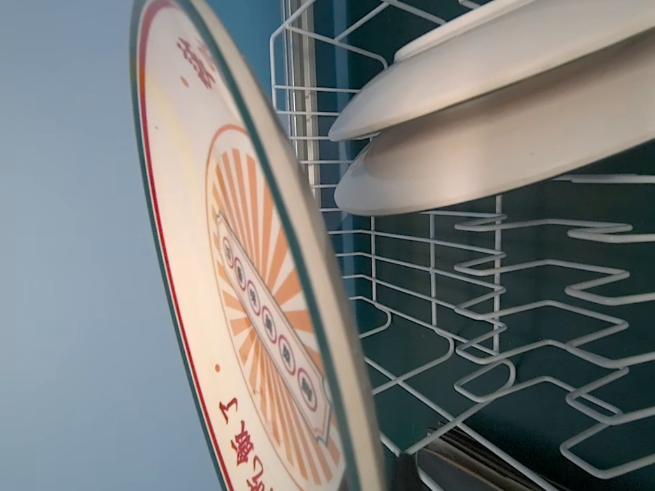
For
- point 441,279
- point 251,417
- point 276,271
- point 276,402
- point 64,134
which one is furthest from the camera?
point 64,134

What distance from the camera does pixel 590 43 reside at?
0.335 feet

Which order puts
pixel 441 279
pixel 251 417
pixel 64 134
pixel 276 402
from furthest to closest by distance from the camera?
1. pixel 64 134
2. pixel 441 279
3. pixel 251 417
4. pixel 276 402

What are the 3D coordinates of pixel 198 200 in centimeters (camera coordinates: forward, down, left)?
(17.4, -1.7, 4.9)

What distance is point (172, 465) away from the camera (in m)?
0.51

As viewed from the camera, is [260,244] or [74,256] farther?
[74,256]

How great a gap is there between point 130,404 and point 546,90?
19.56 inches

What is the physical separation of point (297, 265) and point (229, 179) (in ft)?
0.27

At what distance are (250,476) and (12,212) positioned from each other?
0.37 m

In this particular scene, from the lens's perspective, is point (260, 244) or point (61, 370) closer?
point (260, 244)

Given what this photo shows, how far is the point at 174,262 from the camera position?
0.688ft

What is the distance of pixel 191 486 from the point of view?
0.52m

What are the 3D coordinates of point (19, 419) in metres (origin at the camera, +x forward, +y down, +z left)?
(0.447, 0.151, 0.285)

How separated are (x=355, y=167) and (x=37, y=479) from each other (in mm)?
461

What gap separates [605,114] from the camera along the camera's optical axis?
0.10 metres

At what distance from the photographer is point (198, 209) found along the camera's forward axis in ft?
0.58

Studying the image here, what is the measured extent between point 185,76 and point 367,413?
11.6 cm

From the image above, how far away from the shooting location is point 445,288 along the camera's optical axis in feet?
1.28

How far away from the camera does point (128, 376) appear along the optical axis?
482 mm

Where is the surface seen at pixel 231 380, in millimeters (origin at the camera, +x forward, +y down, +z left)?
(196, 54, 40)

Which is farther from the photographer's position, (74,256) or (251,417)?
(74,256)

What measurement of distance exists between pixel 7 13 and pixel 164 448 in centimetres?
42.8

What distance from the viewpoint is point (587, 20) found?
0.346 ft
